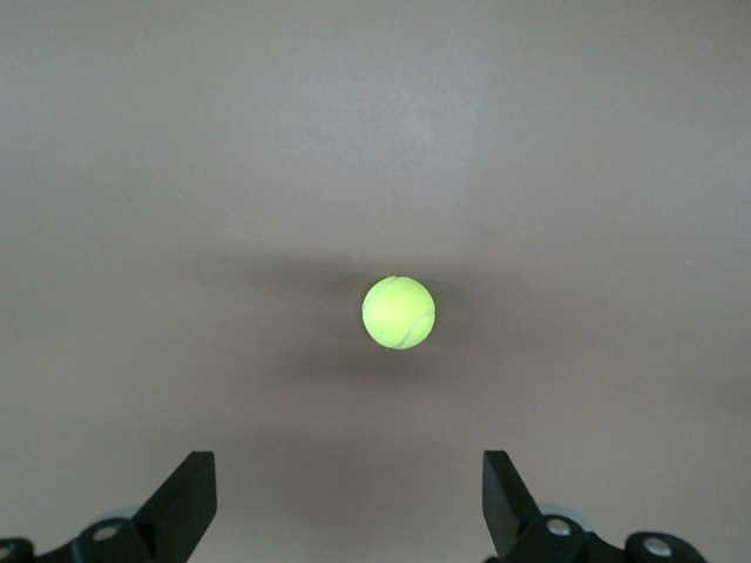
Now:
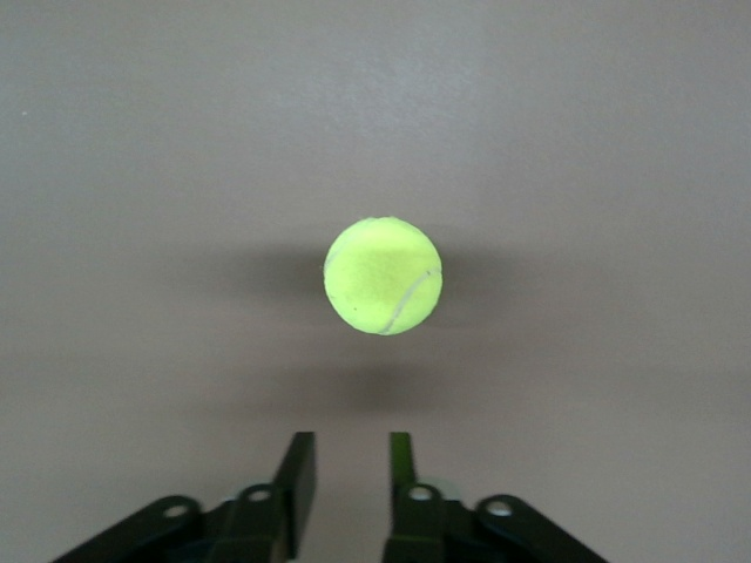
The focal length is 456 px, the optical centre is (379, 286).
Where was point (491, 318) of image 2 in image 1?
[465, 341]
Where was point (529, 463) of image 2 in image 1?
[487, 438]
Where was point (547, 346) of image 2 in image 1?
[500, 360]
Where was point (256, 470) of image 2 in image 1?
[305, 434]
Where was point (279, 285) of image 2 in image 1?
[330, 313]
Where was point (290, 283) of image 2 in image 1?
[337, 312]
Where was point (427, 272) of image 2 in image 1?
[426, 313]
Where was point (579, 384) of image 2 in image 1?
[520, 386]
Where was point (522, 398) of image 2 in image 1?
[483, 393]
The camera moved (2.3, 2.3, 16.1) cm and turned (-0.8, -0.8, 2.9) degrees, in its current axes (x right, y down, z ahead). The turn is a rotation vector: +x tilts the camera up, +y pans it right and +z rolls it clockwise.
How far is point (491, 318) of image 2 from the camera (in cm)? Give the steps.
Same point in image 1: (465, 341)
Lens distortion: small
With the camera's turn undone = (465, 341) rotated by (0.8, 0.8, -2.9) degrees = (474, 330)
Parallax in x = 474 − 491 = -17 px
Pixels from centre = 474 − 379 = 95 px
Depth = (focal length × move right − pixels from centre × move ahead) / parallax = (456 × 2.3 − 95 × 16.1) / (-17) = (1048.8 − 1529.5) / (-17) = -480.7 / (-17) = 28.3 cm
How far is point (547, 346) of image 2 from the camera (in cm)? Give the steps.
Same point in image 1: (500, 360)
Lens distortion: small
With the camera's turn undone = (500, 360) rotated by (0.8, 0.8, -2.9) degrees = (510, 347)
Parallax in x = 510 − 547 = -37 px
Pixels from centre = 510 − 379 = 131 px
Depth = (focal length × move right − pixels from centre × move ahead) / parallax = (456 × 2.3 − 131 × 16.1) / (-37) = (1048.8 − 2109.1) / (-37) = -1060.3 / (-37) = 28.7 cm
